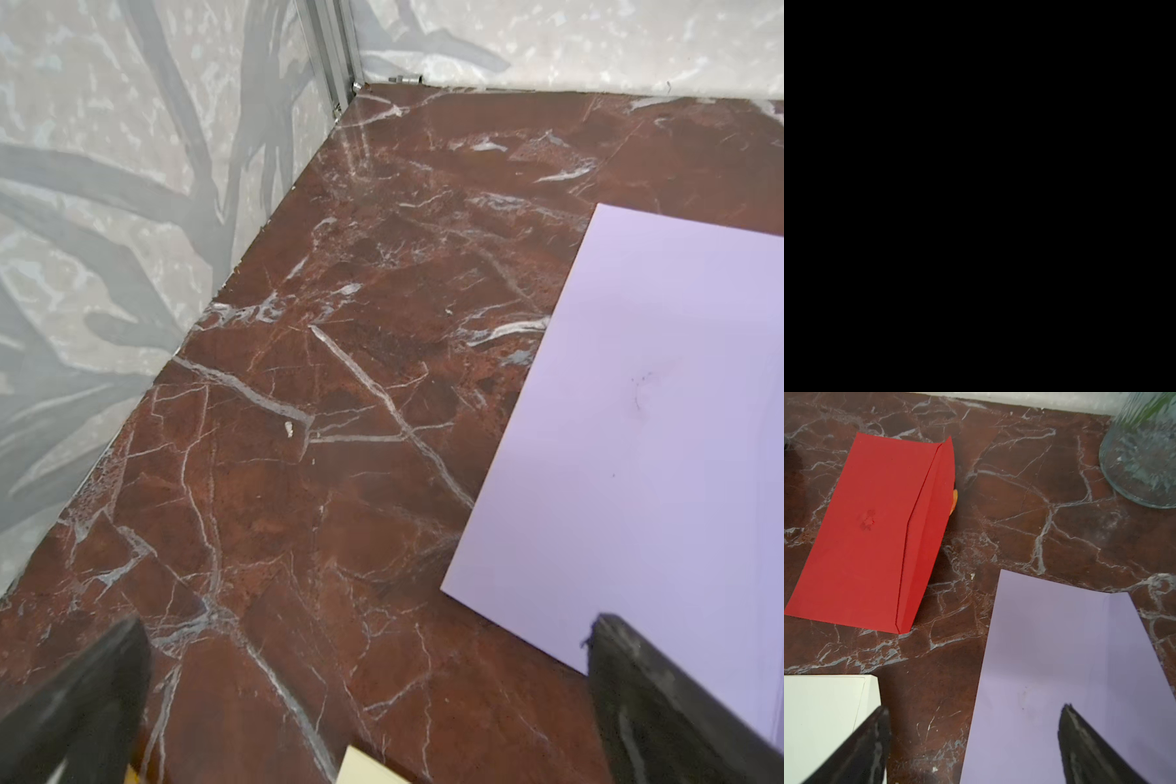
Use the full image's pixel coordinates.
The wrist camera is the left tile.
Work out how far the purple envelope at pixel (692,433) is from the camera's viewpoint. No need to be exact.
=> 18cm
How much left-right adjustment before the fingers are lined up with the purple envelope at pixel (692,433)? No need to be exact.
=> Right by 14cm
